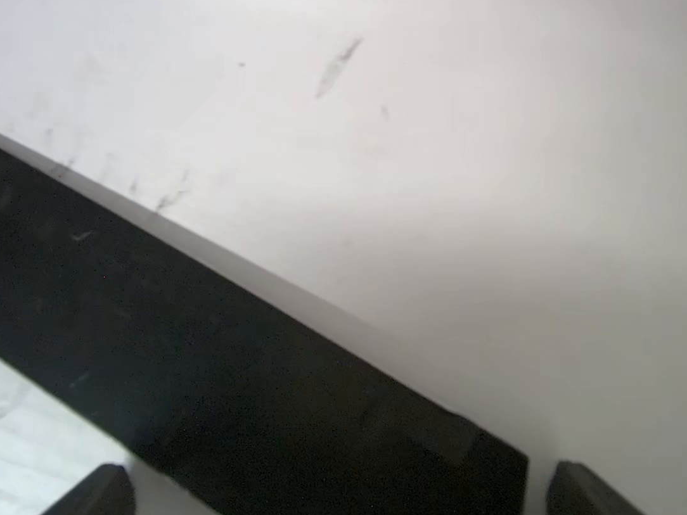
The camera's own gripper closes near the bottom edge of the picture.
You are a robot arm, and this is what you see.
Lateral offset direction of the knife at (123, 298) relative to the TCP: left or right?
Left
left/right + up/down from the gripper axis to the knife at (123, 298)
0.049 m left and 0.035 m up
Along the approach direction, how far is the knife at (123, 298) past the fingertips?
0.019 m
